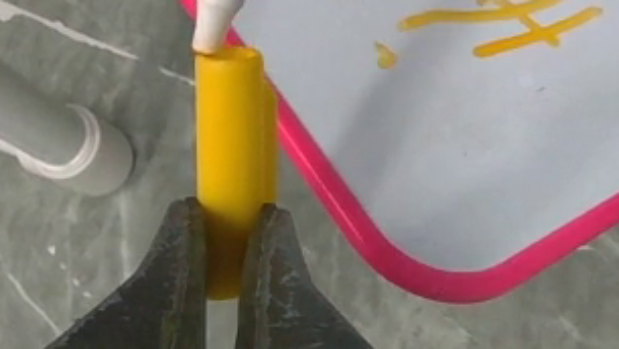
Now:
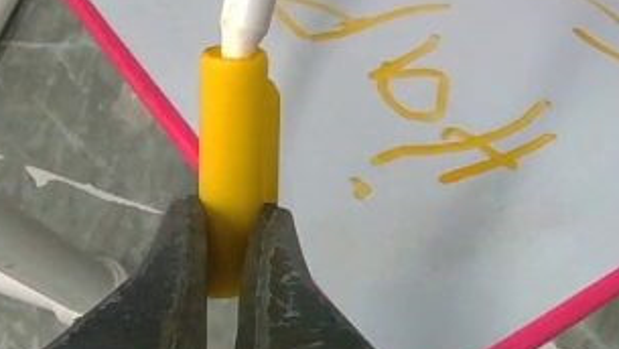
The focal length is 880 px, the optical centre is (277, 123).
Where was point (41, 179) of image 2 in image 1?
[5, 13]
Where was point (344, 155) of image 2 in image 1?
[367, 16]
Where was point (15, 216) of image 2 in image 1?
out of view
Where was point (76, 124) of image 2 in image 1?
out of view
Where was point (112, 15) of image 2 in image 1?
out of view
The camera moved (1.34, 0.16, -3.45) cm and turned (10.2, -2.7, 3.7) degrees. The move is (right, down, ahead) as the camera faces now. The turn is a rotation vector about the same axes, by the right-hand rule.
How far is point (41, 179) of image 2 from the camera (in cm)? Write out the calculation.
Match in image 1: (5, 13)
Lens distortion: small
Without the rotation = (5, 13) rotated by (-10.2, 2.7, -3.7) degrees = (50, 187)
Shift in x = 50 − 41 = 9 px, too small to triangulate
Depth ≈ 50.9 cm
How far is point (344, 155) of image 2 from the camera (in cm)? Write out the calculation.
Match in image 1: (367, 16)
Lens distortion: small
Without the rotation = (367, 16) rotated by (-10.2, 2.7, -3.7) degrees = (406, 166)
Shift in x = 406 − 344 = 62 px
Pixels from centre = 406 − 277 = 129 px
Depth = (focal length × move right − pixels from centre × move ahead) ÷ shift = (880 × 1.34 − 129 × (-3.45)) ÷ 62 = (1179.2 − (-445.05)) ÷ 62 = 1624.25 ÷ 62 = 26.2 cm
